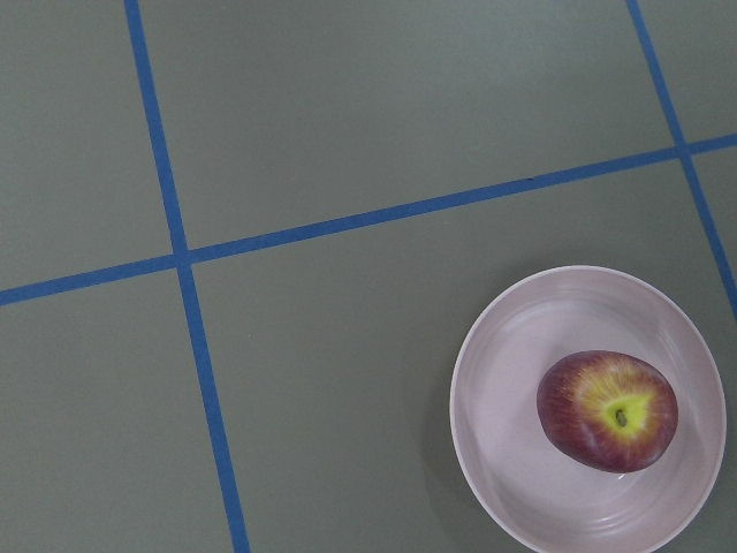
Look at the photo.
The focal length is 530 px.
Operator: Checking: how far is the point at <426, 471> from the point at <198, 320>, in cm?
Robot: 19.1 cm.
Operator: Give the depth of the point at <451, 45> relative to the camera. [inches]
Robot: 16.8 in.
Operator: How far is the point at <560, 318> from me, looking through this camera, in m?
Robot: 0.394 m.
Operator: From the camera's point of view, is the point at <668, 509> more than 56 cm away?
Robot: No.
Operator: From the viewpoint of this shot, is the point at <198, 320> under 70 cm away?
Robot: Yes.
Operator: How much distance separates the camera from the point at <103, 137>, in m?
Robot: 0.384 m.
